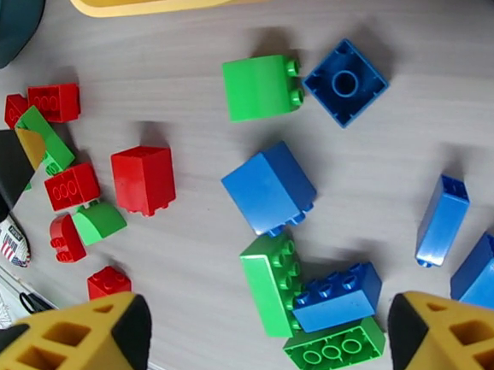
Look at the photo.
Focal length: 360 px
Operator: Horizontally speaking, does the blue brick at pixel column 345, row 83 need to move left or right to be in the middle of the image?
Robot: left
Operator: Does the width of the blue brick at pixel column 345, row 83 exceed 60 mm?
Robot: no
